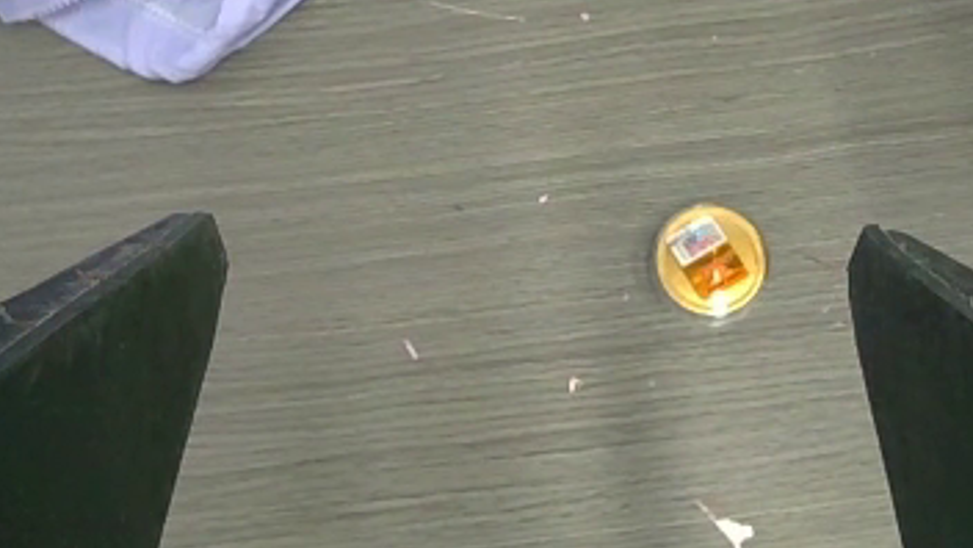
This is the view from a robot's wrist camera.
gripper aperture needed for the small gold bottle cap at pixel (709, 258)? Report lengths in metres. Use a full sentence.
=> A grasp on the small gold bottle cap at pixel (709, 258) requires a jaw opening of about 0.037 metres.
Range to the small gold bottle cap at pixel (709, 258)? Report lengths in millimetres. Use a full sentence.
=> The depth of the small gold bottle cap at pixel (709, 258) is 359 millimetres.
